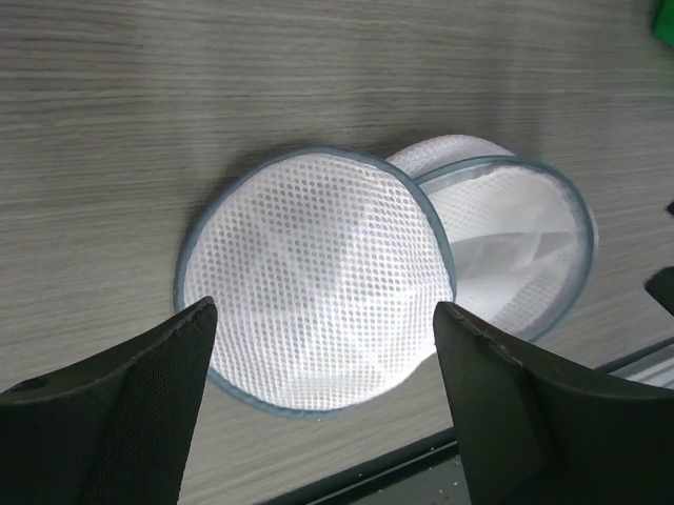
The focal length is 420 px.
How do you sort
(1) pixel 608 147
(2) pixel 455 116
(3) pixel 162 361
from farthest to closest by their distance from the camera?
(1) pixel 608 147, (2) pixel 455 116, (3) pixel 162 361

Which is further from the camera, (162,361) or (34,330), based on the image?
(34,330)

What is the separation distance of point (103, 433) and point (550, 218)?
0.913 ft

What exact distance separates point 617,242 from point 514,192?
223 mm

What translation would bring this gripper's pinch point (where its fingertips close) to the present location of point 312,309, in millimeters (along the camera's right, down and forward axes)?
(-10, 11, 70)

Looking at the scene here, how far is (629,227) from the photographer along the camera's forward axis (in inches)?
15.99

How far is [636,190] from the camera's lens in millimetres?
393

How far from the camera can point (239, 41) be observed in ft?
0.66

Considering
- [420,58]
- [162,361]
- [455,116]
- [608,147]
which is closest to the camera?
[162,361]

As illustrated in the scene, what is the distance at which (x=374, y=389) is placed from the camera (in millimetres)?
254

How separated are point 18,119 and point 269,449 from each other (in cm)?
24.0

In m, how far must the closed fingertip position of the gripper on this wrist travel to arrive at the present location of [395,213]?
0.09

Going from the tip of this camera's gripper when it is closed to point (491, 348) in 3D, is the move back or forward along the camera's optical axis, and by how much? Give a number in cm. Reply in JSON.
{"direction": "back", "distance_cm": 5.6}

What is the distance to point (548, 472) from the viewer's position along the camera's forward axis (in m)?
0.07

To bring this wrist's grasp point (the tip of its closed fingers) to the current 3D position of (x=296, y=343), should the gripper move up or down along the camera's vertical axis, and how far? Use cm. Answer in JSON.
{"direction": "down", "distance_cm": 3.0}

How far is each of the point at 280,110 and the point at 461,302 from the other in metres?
0.18

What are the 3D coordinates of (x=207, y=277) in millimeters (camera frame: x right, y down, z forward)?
(-67, 12, 213)

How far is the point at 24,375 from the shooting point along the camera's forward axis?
202 millimetres

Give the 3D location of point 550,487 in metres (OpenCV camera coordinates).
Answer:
(0.038, 0.042, 0.074)

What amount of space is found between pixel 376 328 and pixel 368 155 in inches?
3.76

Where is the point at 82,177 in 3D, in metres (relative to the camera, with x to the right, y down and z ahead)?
(-0.118, -0.036, 0.188)

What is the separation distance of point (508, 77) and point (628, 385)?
0.27 metres

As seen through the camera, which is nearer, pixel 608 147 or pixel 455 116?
pixel 455 116

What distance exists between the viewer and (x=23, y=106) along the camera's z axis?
0.563ft

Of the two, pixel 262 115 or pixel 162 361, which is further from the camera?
pixel 262 115

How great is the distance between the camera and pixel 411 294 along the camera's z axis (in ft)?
0.76

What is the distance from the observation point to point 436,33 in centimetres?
24.7
